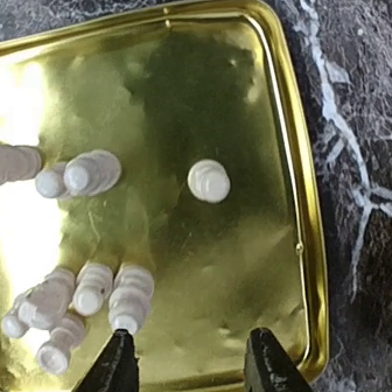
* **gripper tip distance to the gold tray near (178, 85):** 10.4 centimeters.
